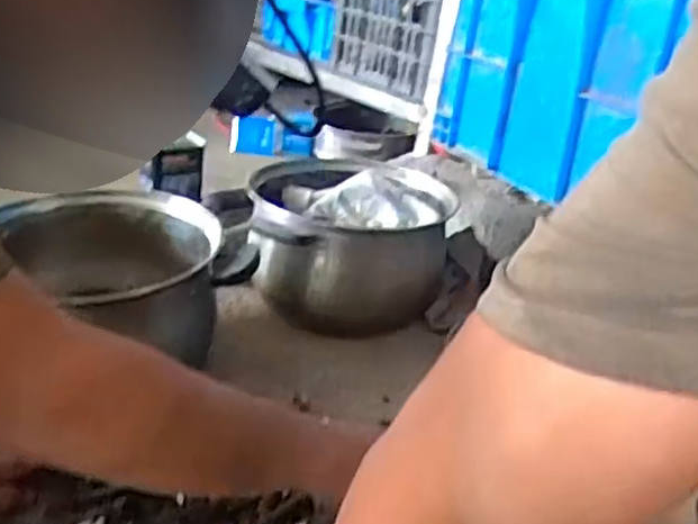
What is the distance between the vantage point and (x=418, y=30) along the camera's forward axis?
1498 mm

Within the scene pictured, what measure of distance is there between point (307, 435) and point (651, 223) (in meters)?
0.407

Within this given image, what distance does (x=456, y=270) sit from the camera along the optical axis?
3.436ft

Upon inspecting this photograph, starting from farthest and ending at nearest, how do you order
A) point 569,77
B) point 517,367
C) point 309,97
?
point 309,97 > point 569,77 > point 517,367

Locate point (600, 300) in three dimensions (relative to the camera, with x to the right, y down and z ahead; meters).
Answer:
(0.058, 0.009, 0.178)

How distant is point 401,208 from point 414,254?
0.253ft

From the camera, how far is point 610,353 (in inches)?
6.89

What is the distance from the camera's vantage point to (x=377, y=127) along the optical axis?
1754 millimetres

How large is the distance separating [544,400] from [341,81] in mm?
1547

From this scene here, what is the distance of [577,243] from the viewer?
0.629 feet

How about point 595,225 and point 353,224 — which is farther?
point 353,224

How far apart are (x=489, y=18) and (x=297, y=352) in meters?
0.494

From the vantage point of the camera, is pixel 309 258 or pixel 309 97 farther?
pixel 309 97

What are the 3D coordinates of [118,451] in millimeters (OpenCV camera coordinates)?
(-119, 98, 401)

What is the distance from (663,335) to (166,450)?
1.038ft

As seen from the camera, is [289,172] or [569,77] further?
[289,172]

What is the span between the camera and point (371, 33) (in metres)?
1.637

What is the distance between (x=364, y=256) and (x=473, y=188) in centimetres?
51.0

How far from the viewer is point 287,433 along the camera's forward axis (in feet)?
1.674

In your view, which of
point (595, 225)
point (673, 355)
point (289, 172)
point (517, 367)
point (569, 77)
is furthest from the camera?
point (289, 172)

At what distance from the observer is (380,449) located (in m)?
0.291

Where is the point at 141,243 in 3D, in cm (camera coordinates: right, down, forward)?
(-26.3, -2.3, 97.3)

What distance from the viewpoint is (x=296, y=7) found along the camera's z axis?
71.65 inches
